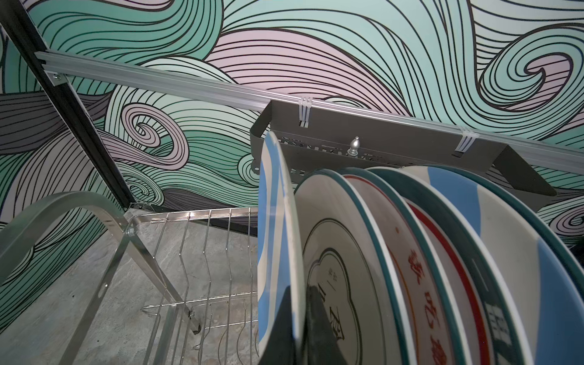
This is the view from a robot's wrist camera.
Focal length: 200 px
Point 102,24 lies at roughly 37 centimeters from the camera.
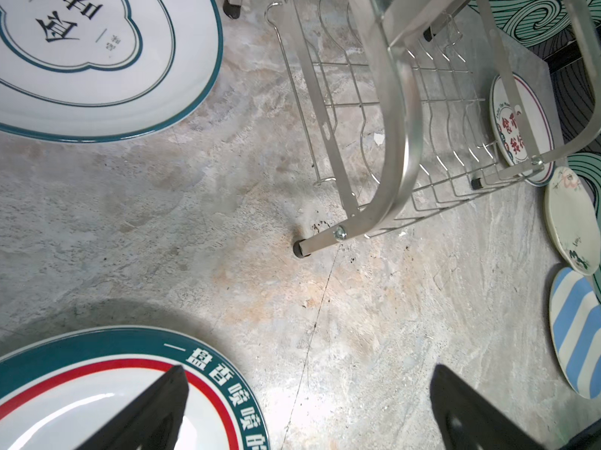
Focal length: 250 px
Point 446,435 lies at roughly 8 centimeters from the camera.
